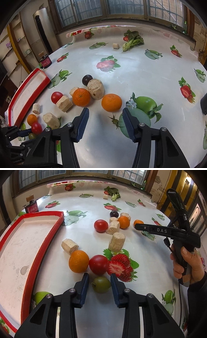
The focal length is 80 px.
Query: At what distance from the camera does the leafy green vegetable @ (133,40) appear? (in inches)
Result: Around 11.7 inches.
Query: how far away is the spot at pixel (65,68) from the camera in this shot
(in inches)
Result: Around 10.7 inches.
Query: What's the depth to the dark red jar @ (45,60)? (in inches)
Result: Around 11.8 inches.
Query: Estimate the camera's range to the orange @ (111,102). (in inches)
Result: Around 5.1 inches.
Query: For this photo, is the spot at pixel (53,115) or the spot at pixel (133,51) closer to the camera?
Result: The spot at pixel (53,115).
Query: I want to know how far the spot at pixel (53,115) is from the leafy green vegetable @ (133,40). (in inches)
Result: Around 15.7 inches.
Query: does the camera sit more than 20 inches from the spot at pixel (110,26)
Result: No.
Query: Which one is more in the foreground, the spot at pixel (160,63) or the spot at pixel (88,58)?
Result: The spot at pixel (160,63).
